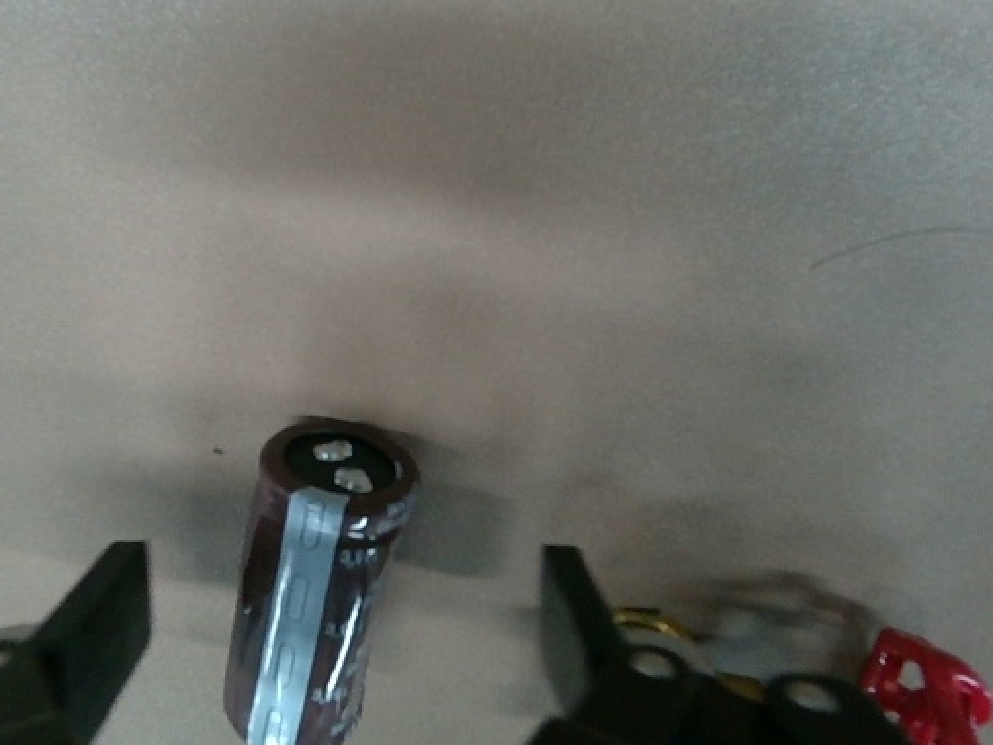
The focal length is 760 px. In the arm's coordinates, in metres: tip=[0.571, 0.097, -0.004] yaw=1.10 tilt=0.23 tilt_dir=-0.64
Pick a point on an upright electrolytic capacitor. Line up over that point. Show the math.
Upright electrolytic capacitor: at (317, 587)
Going straight down, the gripper lands at: (343, 594)
Gap right in the picture ≈ -0.001 m
Gap up in the picture ≈ 0.021 m
Picture right, in the arm's axes = (cos(yaw), sin(yaw)) = (cos(1.10), sin(1.10)) = (0.454, 0.891)
Picture up, in the arm's axes = (-sin(yaw), cos(yaw)) = (-0.891, 0.454)
Move = gap right × picture right + gap up × picture up = -0.001 × (0.454, 0.891) + 0.021 × (-0.891, 0.454) = (-0.019, 0.009) m
New position = tip + move = (0.571, 0.097) + (-0.019, 0.009) = (0.552, 0.106) m
Length of the move = √((-0.019)² + 0.009²) = 0.021 m
Lined up to begin with (within 0.02 m)? 0.021 ≥ 0.02, so no
